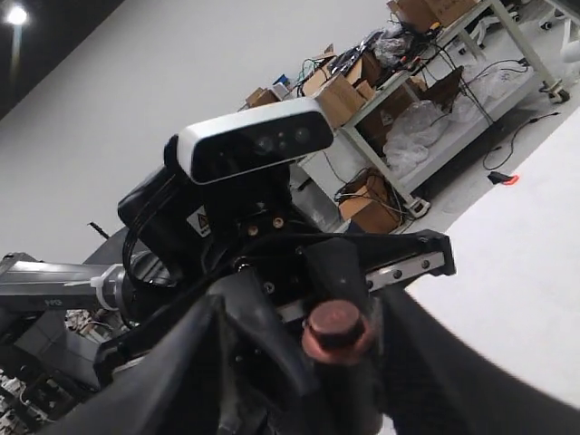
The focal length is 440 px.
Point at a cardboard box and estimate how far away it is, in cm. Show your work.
Position in the image: (339, 100)
Edge pixels: (322, 85), (351, 116)
Apparent size = sqrt((351 - 322)^2 + (116 - 85)^2) = 42 px
Real size ≈ 21.1 cm
Depth = focal length * real size / apparent size = 440 * 21.1 / 42 = 221.0 cm
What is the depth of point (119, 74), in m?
3.46
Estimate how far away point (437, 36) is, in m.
2.31
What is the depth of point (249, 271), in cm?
17.8
